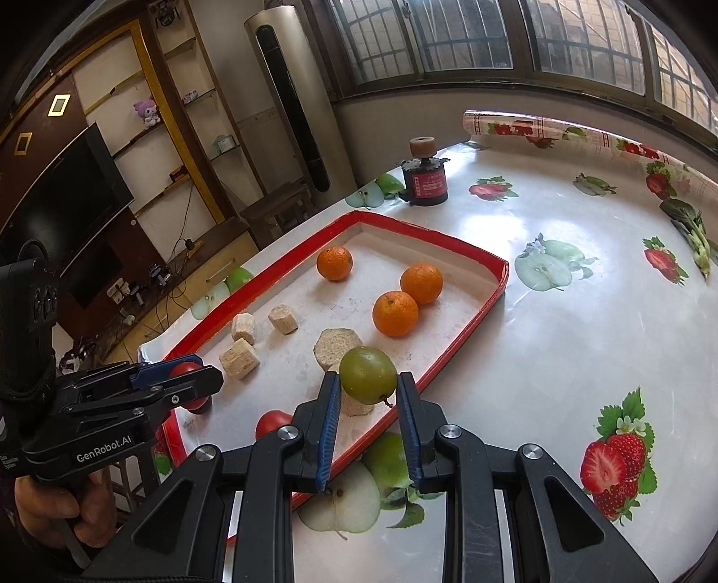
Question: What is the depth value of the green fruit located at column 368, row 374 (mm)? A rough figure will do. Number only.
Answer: 114

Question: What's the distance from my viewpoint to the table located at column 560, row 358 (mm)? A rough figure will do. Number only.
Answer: 164

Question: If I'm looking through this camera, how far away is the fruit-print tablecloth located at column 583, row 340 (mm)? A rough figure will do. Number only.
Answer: 165

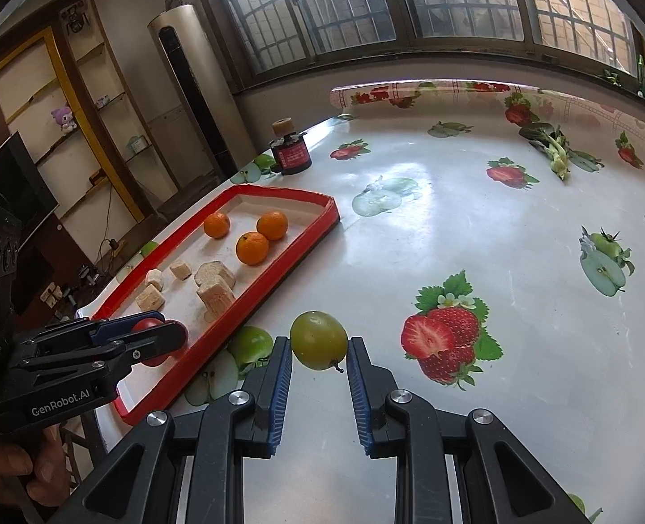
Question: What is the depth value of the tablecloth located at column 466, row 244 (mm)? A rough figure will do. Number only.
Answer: 229

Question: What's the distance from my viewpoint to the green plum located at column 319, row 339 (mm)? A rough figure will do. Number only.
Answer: 112

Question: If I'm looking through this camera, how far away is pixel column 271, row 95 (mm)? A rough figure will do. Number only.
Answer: 1680

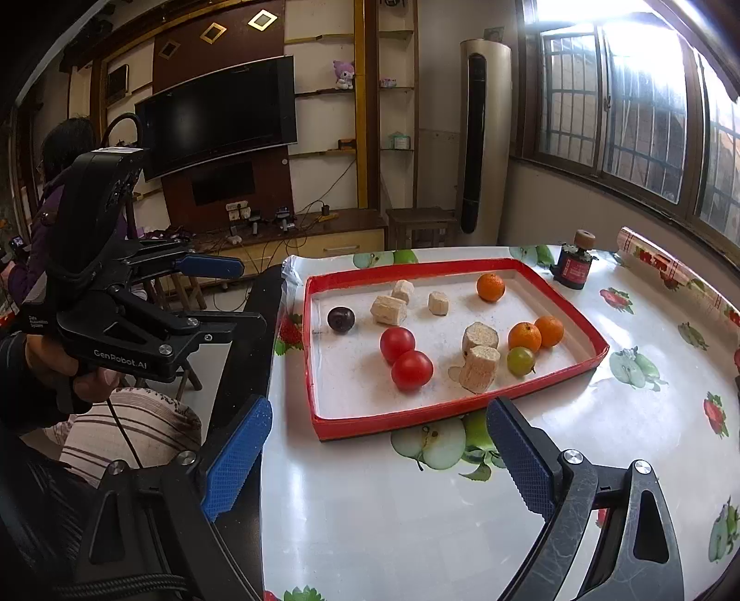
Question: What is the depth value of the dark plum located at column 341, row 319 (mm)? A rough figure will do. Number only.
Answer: 282

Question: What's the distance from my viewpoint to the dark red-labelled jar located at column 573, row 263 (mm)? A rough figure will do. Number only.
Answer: 357

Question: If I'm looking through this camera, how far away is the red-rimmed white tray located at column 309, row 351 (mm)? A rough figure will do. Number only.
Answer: 235

